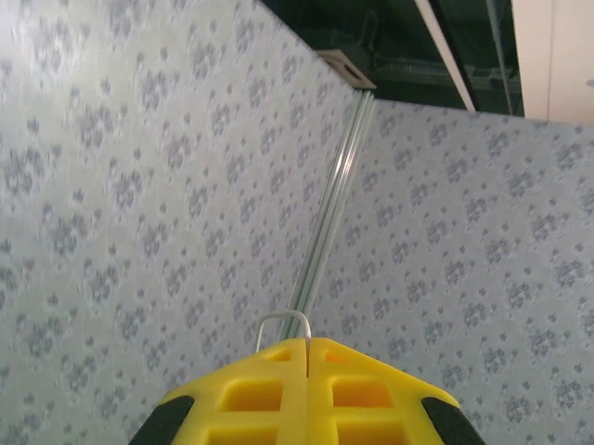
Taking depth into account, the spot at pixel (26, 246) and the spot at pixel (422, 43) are 375.1 cm apart.
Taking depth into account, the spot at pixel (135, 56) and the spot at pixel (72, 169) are 15.1 cm apart.
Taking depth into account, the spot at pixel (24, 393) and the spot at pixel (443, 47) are 301.4 cm apart.
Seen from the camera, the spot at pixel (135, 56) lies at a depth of 42.4 cm.
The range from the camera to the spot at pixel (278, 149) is 67.9 cm.
